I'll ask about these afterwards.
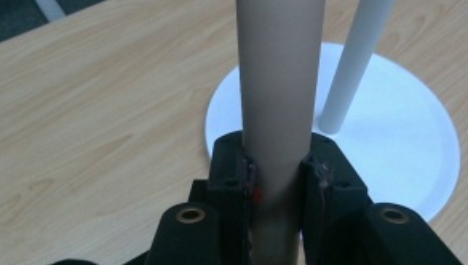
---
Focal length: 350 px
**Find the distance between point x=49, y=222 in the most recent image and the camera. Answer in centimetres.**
25.5

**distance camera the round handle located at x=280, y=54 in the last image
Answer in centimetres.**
7.1

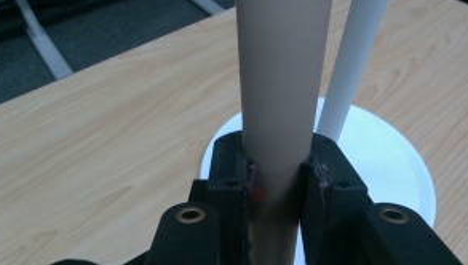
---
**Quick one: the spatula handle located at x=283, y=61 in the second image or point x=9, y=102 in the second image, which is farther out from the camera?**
point x=9, y=102 in the second image

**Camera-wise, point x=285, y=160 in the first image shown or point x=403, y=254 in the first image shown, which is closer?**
point x=403, y=254 in the first image shown

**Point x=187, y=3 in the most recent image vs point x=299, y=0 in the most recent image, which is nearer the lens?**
point x=299, y=0 in the most recent image

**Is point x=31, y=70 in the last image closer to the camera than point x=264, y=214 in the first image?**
No

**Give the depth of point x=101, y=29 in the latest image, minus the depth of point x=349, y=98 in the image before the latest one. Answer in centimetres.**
127.9

